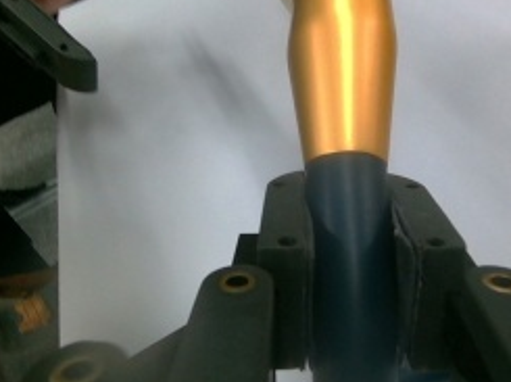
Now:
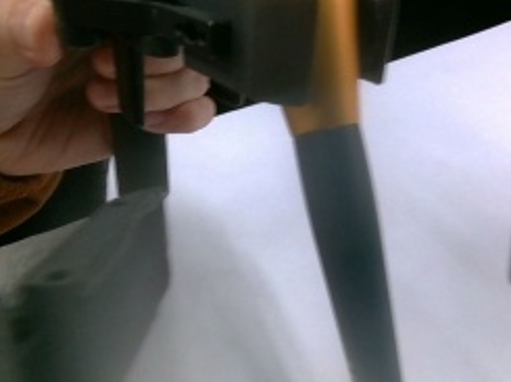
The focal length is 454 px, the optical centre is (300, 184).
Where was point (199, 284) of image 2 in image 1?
[162, 142]
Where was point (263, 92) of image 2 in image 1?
moved
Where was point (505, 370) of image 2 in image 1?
[453, 193]
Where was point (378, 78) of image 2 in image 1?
moved
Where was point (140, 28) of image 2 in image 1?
moved
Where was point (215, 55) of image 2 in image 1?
moved
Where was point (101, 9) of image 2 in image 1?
moved
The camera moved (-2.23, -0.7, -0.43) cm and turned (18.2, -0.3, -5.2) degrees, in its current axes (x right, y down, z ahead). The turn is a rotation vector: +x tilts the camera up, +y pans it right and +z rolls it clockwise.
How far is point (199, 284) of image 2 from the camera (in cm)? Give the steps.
Same point in image 1: (162, 142)
Lens distortion: small
Without the rotation = (162, 142) rotated by (-18.2, 0.3, 5.2) degrees = (160, 275)
Disparity in x = 160 - 199 = -39 px
Pixels from centre = 160 - 300 = -140 px
Depth = (focal length * move right - pixels from centre * move ahead) / disparity = (454 * (-2.23) - (-140) * (-0.43)) / (-39) = (-1012.42 - 60.2) / (-39) = -1072.62 / (-39) = 27.5 cm
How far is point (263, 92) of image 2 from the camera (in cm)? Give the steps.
Same point in image 1: it moved, so can't triangulate
Depth ~ 9.4 cm
